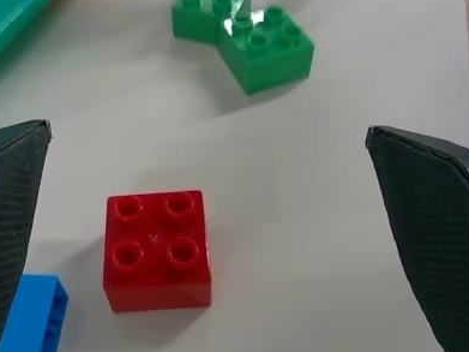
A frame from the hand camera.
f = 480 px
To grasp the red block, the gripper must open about 3.2 centimeters.
